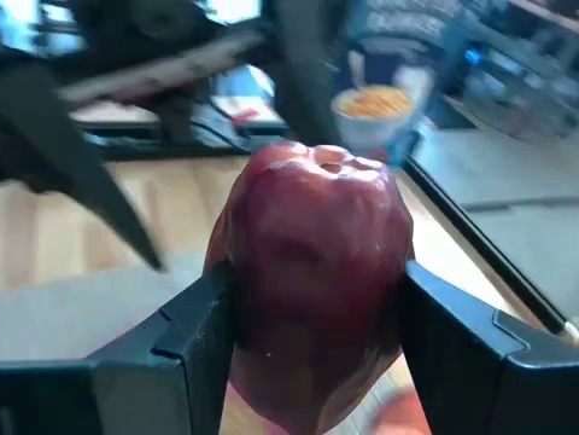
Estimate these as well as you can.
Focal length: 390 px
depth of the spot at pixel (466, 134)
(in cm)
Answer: 285.0 cm
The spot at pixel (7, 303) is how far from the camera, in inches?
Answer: 13.7 in
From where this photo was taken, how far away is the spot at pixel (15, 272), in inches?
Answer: 14.6 in
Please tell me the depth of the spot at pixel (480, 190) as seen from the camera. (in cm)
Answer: 233.0 cm
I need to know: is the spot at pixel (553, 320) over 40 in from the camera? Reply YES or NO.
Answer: NO
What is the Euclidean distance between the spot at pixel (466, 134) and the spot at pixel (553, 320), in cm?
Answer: 266.3 cm
